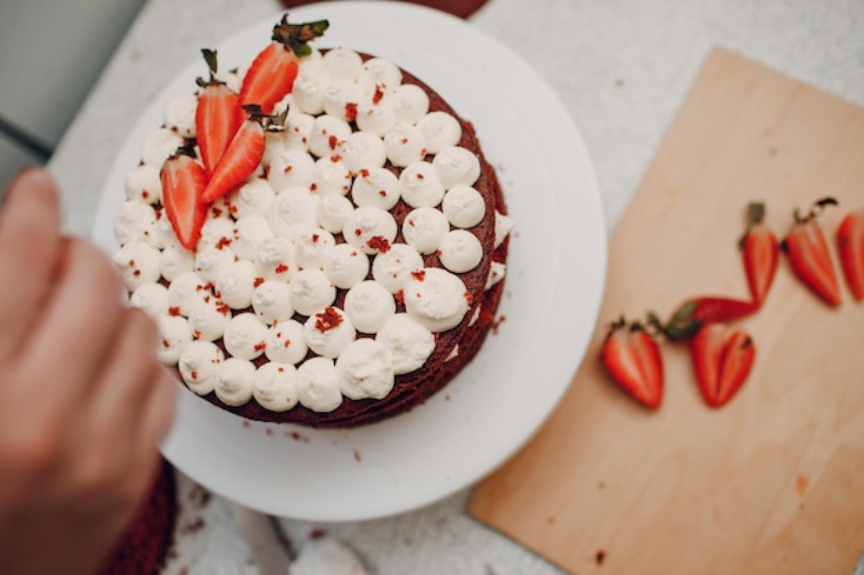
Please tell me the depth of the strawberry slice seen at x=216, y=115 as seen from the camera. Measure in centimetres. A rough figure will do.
46
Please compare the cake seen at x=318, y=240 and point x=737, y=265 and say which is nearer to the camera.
cake seen at x=318, y=240
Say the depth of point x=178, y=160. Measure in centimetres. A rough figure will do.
46
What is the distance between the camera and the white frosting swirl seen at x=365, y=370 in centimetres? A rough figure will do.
43
